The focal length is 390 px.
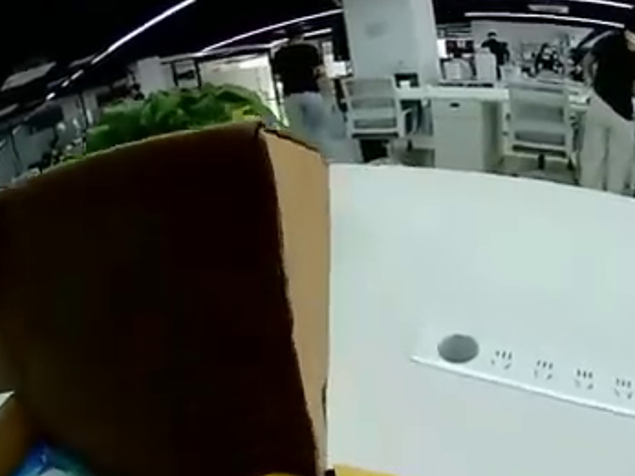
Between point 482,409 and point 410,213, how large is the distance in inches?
16.35

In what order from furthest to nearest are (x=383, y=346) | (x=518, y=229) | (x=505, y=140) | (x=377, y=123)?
(x=377, y=123), (x=505, y=140), (x=518, y=229), (x=383, y=346)

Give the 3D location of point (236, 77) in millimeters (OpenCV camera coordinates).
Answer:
(-1221, -2505, 5527)

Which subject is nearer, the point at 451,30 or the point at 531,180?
the point at 531,180

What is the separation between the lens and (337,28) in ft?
16.776

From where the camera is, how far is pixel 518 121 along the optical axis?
8.116 ft

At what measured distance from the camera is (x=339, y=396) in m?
0.311

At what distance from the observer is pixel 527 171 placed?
2.604 meters

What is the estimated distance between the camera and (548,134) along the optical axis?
92.81 inches

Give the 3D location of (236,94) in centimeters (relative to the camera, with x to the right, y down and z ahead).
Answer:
(-11.6, -21.3, 53.2)

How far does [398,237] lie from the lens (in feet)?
1.868

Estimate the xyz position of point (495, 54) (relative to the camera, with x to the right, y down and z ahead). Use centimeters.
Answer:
(223.8, -247.0, 422.9)

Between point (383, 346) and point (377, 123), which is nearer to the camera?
point (383, 346)

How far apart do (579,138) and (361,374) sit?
269.7 centimetres

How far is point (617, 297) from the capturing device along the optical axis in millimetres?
355

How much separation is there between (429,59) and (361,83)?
7.023 feet

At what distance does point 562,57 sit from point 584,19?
0.765 m

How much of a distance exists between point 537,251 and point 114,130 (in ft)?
1.924

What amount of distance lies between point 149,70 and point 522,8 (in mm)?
5661

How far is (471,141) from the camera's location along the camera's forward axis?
2689 millimetres

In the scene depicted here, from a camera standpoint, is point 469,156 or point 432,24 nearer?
point 469,156

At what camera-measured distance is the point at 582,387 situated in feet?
0.852

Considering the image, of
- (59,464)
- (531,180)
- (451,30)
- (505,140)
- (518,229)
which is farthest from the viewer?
(451,30)
